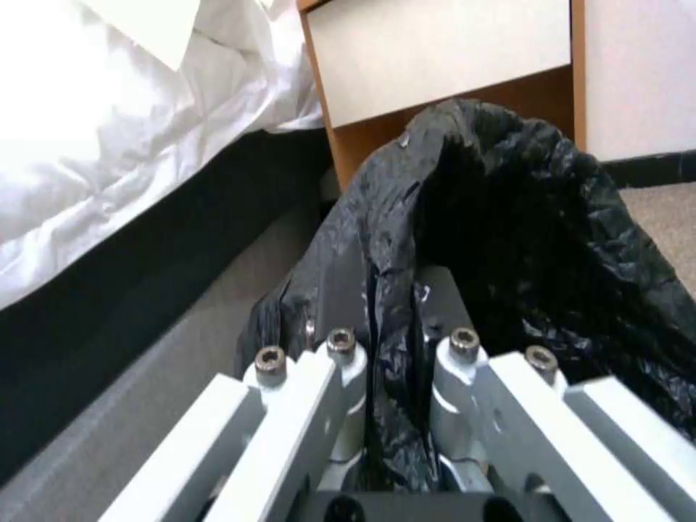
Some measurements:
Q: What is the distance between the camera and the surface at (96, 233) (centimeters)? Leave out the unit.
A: 38.4
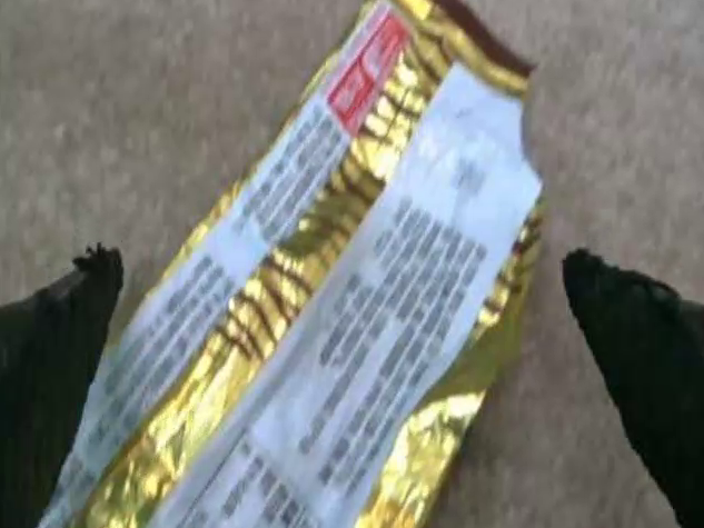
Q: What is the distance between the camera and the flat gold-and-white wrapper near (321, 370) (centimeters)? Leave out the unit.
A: 12.7
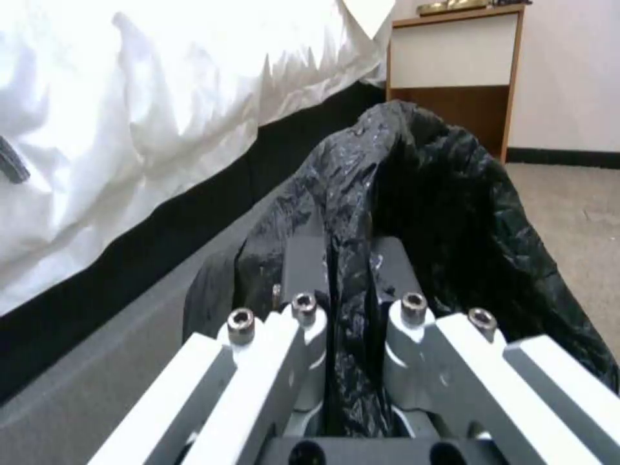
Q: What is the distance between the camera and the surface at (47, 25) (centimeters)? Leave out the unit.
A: 30.8
